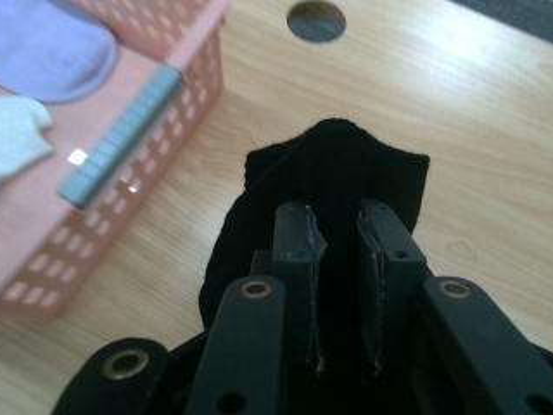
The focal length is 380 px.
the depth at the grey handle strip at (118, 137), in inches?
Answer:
6.8
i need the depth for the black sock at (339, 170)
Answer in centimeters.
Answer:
9.9
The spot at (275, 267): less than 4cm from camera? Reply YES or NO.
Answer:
NO
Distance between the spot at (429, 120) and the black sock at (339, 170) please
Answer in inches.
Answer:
8.3
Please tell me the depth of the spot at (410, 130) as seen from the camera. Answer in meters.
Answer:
0.274
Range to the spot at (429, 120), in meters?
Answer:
0.277
